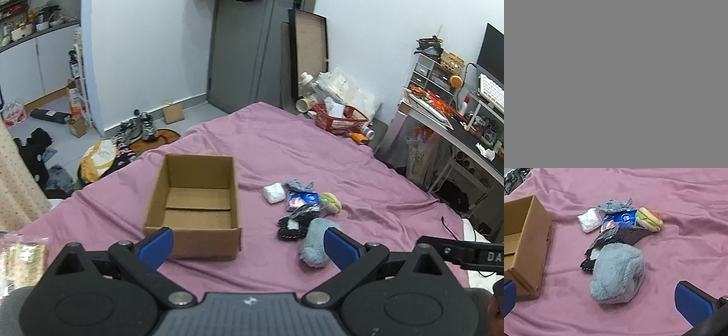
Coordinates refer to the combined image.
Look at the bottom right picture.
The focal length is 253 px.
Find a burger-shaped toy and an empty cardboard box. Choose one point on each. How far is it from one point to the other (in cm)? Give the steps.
Burger-shaped toy: at (650, 218), depth ≈ 42.8 cm
Empty cardboard box: at (507, 248), depth ≈ 55.6 cm
Difference in the image plane ≈ 30.7 cm
Depth difference = 55.6 − 42.8 = 12.8 cm
Distance = √(difference in the image plane² + depth difference²) = √(30.7² + 12.8²) = 33.3 cm
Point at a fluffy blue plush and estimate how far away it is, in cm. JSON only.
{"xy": [617, 272], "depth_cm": 34.6}
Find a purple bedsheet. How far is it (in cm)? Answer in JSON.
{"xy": [723, 201], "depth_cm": 44.7}
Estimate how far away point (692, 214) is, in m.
0.434
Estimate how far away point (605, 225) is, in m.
0.484
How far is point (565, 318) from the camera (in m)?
0.389
